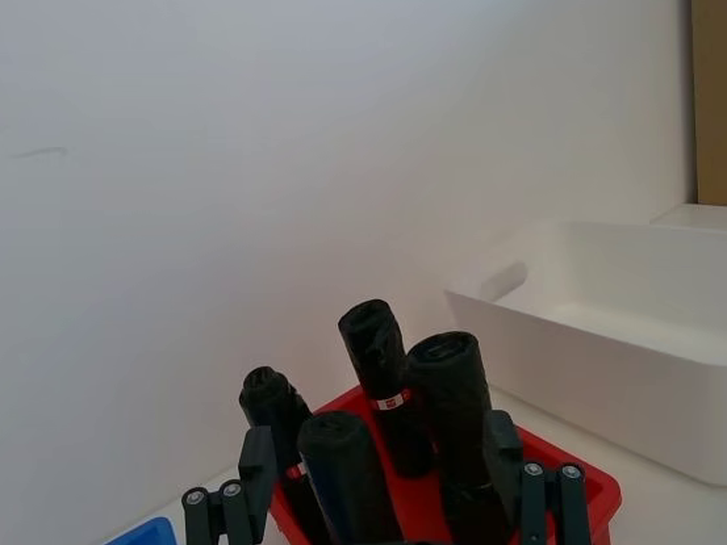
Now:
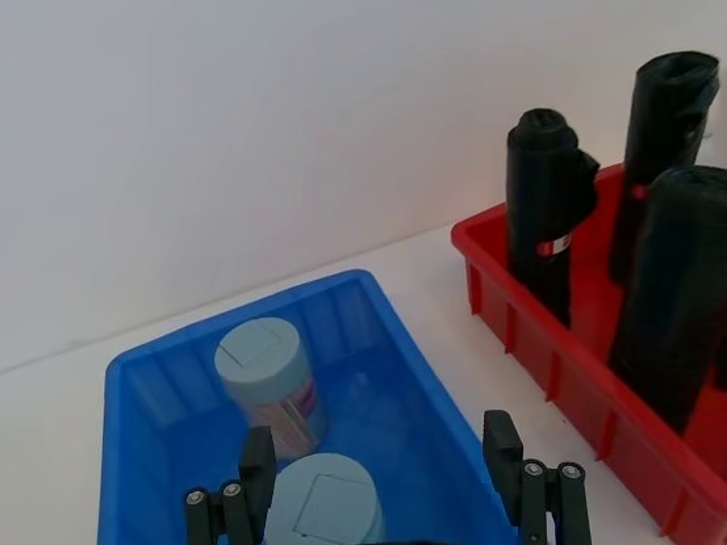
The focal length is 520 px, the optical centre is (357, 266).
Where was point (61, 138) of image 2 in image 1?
out of view
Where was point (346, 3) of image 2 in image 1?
[135, 299]
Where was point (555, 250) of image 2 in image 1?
[301, 471]
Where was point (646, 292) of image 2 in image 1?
[323, 509]
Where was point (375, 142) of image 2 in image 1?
[186, 393]
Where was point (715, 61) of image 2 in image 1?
[387, 305]
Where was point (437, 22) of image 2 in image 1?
[216, 296]
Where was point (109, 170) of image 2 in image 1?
out of view
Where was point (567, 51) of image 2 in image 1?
[335, 291]
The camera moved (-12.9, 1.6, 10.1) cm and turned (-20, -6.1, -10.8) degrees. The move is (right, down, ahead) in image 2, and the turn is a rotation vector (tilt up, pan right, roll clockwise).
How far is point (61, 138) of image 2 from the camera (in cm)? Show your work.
Match in image 1: out of view, so can't triangulate
Depth ≈ 34.1 cm
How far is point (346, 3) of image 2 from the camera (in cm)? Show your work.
Match in image 1: (135, 299)
Lens distortion: small
Corrected for the turn = (135, 299) rotated by (20, 6.1, 10.8) degrees = (203, 78)
Parallax in x = 203 − 346 = -143 px
Pixels from centre = 203 − 357 = -154 px
Depth = (focal length × move right − pixels from centre × move ahead) ÷ parallax = (520 × (-12.9) − (-154) × 10.1) ÷ (-143) = (-6708 − (-1555.4)) ÷ (-143) = -5152.6 ÷ (-143) = 36.0 cm
